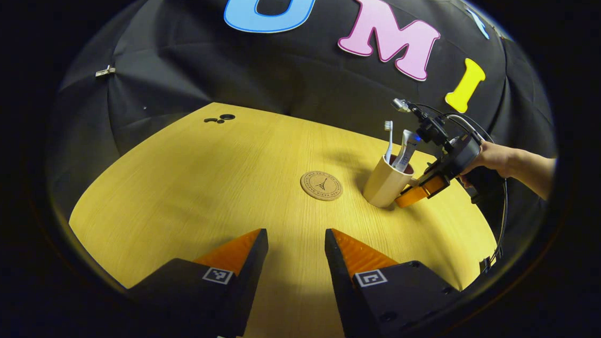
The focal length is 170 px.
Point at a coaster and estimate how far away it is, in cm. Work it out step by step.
Position in the image: (322, 185)
Edge pixels: (301, 176), (341, 194)
Apparent size = sqrt((341 - 301)^2 + (194 - 176)^2) = 44 px
Actual size ≈ 9.1 cm
Depth = focal length * actual size / apparent size = 170 * 9.1 / 44 = 35.2 cm
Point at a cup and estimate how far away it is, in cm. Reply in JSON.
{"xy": [383, 182], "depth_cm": 29.5}
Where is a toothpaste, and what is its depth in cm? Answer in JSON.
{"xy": [406, 150], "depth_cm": 29.1}
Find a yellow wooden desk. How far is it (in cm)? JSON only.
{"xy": [188, 195], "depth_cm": 23.3}
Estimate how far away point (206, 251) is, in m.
0.16
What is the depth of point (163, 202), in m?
0.20
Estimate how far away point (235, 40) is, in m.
0.41
